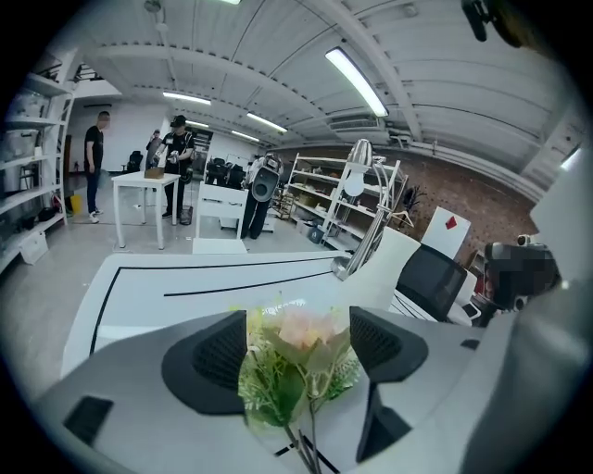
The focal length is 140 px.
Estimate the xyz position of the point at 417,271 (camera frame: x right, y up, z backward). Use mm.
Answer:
(843, -223, -810)

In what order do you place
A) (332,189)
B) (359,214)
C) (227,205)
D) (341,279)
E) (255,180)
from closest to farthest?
(341,279)
(227,205)
(255,180)
(359,214)
(332,189)

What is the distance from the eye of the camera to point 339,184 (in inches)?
104.86

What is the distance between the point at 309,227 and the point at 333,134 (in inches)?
109.22

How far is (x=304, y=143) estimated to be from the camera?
422.5cm

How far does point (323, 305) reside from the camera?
29.5cm

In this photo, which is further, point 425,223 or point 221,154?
point 221,154

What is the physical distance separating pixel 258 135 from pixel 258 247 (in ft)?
16.216

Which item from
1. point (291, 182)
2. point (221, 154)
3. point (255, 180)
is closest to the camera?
point (255, 180)

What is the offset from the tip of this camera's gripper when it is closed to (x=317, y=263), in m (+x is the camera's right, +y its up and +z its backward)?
(0.055, -0.025, -0.361)

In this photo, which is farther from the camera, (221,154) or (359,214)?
(221,154)

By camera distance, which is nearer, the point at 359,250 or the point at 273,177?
the point at 359,250

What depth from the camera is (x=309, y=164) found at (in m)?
3.940

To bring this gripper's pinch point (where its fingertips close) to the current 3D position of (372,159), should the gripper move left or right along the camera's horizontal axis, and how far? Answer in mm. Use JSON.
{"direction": "right", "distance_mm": 158}

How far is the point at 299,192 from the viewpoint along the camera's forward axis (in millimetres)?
3988

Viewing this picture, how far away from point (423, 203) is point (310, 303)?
2.918 meters

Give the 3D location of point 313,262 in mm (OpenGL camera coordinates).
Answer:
(50, -75, -470)

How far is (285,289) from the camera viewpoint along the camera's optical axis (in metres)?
0.309

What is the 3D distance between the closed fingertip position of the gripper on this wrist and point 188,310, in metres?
0.208

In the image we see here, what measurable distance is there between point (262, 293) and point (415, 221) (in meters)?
2.912

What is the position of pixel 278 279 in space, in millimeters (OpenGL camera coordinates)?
(-51, -95, -335)

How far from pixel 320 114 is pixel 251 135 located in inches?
126.44

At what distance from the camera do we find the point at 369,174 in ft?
8.958

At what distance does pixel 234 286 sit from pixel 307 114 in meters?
4.078

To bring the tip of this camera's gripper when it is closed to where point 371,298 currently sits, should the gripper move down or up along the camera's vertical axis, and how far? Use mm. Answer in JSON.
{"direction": "down", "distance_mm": 37}

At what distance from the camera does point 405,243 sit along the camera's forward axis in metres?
0.170

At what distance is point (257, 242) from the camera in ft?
7.056
